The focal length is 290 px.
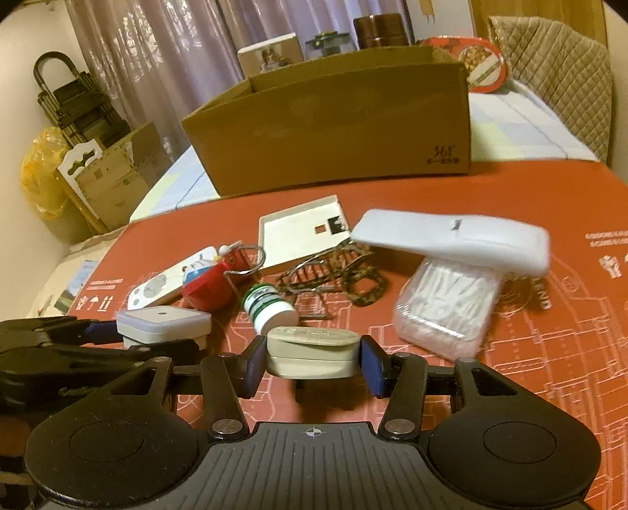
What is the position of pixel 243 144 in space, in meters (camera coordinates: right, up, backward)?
(-0.084, 0.153, -0.324)

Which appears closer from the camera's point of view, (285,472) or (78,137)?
(285,472)

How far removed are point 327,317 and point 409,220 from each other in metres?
0.09

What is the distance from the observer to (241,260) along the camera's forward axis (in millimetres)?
248

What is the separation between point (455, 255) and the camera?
17.0cm

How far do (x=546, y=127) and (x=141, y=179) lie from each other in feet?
4.27

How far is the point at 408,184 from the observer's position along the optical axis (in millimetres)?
303

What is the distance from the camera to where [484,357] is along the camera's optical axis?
0.513ft

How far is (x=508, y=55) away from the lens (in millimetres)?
424

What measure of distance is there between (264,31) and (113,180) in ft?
3.32

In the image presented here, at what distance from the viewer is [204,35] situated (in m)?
1.10

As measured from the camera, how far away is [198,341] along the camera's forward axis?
209 mm

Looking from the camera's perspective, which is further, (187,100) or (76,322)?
(187,100)

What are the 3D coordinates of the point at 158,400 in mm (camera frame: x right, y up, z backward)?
(-39, -33, -62)

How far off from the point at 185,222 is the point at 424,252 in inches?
13.06

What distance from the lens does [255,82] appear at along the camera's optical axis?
0.44 metres

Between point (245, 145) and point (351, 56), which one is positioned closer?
point (245, 145)

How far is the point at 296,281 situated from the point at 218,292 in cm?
6.5

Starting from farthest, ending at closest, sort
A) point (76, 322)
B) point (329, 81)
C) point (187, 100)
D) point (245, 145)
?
1. point (187, 100)
2. point (245, 145)
3. point (329, 81)
4. point (76, 322)

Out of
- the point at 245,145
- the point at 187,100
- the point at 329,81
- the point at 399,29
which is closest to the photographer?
the point at 329,81

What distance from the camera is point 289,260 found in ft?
0.84

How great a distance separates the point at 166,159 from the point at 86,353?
1.34 metres

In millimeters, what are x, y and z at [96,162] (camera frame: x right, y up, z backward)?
(-944, 476, -958)
